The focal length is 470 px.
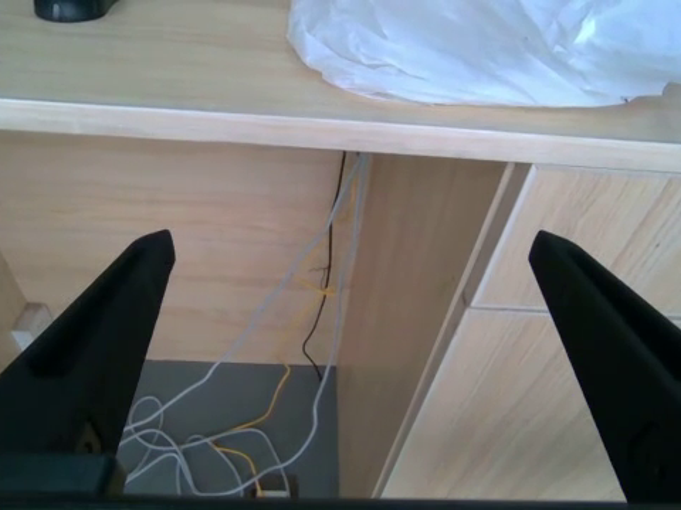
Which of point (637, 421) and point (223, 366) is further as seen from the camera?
point (223, 366)

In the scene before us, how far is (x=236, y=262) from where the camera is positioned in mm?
1018

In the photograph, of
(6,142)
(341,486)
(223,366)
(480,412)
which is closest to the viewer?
(480,412)

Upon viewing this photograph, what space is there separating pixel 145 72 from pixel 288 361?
104.7 cm

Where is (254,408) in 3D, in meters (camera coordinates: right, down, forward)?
(-0.216, 0.385, 1.166)

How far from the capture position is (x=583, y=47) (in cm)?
24.2

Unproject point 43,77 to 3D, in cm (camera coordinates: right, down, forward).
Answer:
(-17.5, -10.5, 26.9)

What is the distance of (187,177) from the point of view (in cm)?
86.9

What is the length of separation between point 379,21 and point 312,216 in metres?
0.654

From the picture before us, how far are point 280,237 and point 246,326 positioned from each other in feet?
1.002

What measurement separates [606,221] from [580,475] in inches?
17.53

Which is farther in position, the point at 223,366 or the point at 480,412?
the point at 223,366

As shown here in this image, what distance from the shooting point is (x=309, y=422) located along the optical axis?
3.783 feet

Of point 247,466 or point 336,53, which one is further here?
point 247,466

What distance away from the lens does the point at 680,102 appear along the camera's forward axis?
1.052 ft

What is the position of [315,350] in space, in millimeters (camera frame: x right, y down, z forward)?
(-65, 247, 1215)

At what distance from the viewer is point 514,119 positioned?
0.281m

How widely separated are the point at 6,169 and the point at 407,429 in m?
0.833

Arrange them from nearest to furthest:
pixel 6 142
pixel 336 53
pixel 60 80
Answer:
pixel 60 80 → pixel 336 53 → pixel 6 142

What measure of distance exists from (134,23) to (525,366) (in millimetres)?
435

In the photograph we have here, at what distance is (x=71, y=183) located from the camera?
863mm

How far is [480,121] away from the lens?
27.5cm

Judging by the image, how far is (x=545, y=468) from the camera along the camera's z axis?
58.9 cm
